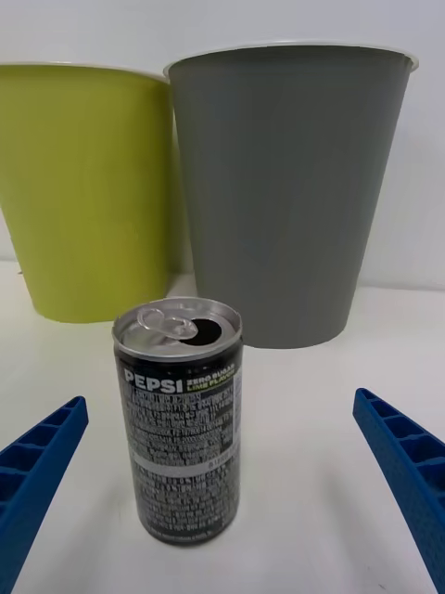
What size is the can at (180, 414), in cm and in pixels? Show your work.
Physical span ≈ 11.1 cm
Edges: (176, 298), (186, 544)
Span in the image = sqrt((186 - 176)^2 + (544 - 298)^2) = 246 px
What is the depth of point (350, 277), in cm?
33.1
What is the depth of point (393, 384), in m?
0.280
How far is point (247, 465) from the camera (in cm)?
21.0
